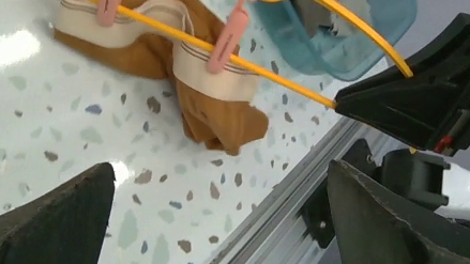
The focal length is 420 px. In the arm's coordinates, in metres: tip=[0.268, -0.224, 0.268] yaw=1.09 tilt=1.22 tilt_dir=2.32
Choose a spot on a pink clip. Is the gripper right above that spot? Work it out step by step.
Pink clip: at (229, 39)
Where the gripper would land: (15, 186)
Gap right in the picture ≈ 0.115 m
Gap up in the picture ≈ 0.121 m
Picture right, in the arm's axes = (cos(yaw), sin(yaw)) = (cos(1.09), sin(1.09)) = (0.462, 0.887)
Picture up, in the arm's axes = (-sin(yaw), cos(yaw)) = (-0.887, 0.462)
Move = gap right * picture right + gap up * picture up = 0.115 * (0.462, 0.887) + 0.121 * (-0.887, 0.462) = (-0.054, 0.158) m
Target = tip + move = (0.268, -0.224) + (-0.054, 0.158) = (0.214, -0.066) m
Length of the move = sqrt((-0.054)^2 + 0.158^2) = 0.167 m
Lined up (within 0.02 m)? 0.167 >= 0.02, so no
